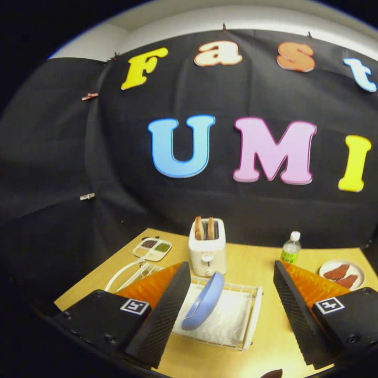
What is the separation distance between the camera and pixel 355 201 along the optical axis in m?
0.530

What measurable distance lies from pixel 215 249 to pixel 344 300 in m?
0.471

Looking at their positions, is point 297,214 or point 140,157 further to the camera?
point 140,157

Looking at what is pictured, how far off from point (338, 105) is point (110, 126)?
44.46 inches

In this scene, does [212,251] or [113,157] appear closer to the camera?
[212,251]

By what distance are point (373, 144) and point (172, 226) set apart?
3.733ft

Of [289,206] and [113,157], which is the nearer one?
[289,206]

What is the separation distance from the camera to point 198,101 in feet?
2.136

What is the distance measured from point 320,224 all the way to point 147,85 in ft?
3.814

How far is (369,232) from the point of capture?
20.66 inches

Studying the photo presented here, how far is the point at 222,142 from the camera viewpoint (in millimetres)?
674

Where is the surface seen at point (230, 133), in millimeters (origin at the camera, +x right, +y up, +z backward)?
(156, 261, -654)

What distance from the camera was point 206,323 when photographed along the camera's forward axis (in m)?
0.330

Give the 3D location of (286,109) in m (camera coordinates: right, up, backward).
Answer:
(0.364, 0.384, -0.543)

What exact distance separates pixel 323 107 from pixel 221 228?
0.718 metres

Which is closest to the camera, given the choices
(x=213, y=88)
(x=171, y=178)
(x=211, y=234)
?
(x=211, y=234)

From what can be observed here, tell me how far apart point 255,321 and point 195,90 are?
0.916 metres

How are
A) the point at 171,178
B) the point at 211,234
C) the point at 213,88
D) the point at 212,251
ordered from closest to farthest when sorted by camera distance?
the point at 212,251 < the point at 211,234 < the point at 213,88 < the point at 171,178

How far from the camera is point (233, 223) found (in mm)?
771

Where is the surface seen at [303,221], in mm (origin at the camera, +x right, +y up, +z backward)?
(519, -176, -654)

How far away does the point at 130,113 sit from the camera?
76.8 centimetres

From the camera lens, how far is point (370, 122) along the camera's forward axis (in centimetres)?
38.9

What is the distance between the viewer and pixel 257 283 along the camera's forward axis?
1.529ft
